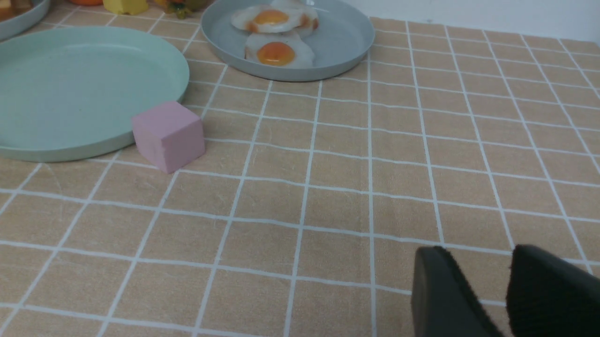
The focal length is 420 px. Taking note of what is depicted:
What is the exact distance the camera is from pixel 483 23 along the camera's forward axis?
530 mm

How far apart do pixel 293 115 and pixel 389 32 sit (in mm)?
209

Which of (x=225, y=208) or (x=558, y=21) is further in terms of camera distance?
(x=558, y=21)

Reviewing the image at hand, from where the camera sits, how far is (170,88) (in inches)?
14.94

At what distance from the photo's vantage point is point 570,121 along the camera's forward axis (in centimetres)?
40.0

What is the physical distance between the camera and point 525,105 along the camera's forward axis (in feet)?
1.361

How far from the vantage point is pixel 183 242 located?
0.885 feet

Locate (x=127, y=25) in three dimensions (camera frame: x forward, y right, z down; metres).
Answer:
(0.470, -0.199, -0.166)

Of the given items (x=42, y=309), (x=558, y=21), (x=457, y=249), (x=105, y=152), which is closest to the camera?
(x=42, y=309)

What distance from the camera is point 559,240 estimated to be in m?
0.294

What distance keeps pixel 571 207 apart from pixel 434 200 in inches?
4.09

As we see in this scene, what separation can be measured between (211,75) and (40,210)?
0.197 metres

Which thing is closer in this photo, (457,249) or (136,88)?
(457,249)

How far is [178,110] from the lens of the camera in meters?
0.312

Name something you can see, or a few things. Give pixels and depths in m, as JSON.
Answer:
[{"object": "tabletop", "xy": [327, 186], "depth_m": 0.315}, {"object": "pink cube", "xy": [168, 135], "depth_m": 0.292}]

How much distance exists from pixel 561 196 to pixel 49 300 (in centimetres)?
35.1

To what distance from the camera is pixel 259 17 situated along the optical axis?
481mm

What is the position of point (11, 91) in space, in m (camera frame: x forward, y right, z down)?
(0.362, -0.253, -0.073)
